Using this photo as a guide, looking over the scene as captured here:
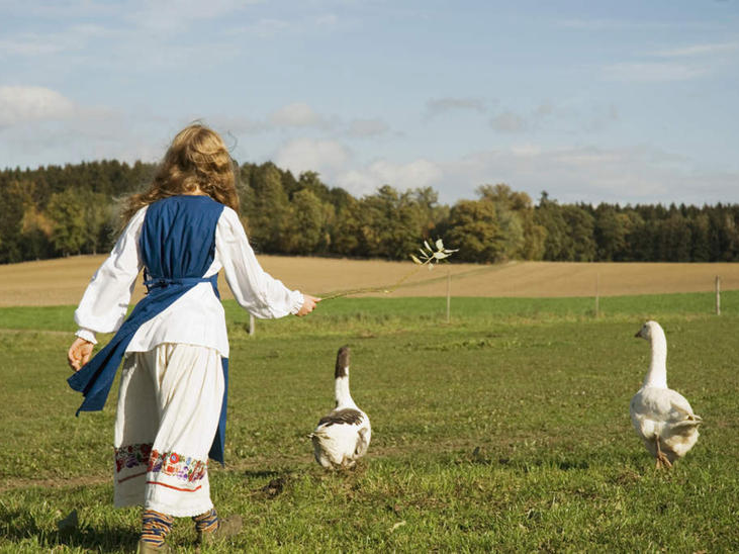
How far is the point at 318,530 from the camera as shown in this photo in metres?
5.34

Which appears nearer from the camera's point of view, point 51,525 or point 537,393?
point 51,525

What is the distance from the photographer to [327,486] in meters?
6.49

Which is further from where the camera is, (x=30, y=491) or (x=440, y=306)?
(x=440, y=306)

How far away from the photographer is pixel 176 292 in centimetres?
453

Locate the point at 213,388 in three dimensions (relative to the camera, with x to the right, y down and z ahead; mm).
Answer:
(-899, 645, 4493)

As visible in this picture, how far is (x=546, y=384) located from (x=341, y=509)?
11.3 m

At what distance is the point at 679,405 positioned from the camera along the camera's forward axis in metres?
6.91

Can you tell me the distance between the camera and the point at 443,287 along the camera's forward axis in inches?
2635

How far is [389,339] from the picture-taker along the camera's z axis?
3002 cm

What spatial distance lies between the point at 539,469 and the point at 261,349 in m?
20.1

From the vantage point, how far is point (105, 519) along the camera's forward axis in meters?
5.64

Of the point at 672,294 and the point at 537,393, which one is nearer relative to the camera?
the point at 537,393

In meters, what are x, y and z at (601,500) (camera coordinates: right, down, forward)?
(1.78, 1.72, 6.04)

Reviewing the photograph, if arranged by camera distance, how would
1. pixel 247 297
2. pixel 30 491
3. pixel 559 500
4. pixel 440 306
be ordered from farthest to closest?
pixel 440 306, pixel 30 491, pixel 559 500, pixel 247 297

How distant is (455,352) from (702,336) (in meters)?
10.1

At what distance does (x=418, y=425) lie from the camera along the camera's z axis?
37.5ft

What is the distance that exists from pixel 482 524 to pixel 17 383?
1656 centimetres

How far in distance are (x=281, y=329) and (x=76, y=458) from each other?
2345 centimetres

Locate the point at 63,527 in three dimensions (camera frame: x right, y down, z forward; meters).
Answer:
(-2.07, 1.69, 5.25)

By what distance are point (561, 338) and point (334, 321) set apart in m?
10.4

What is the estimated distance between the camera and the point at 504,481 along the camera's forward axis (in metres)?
6.63

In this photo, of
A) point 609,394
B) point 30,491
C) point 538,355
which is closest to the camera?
point 30,491
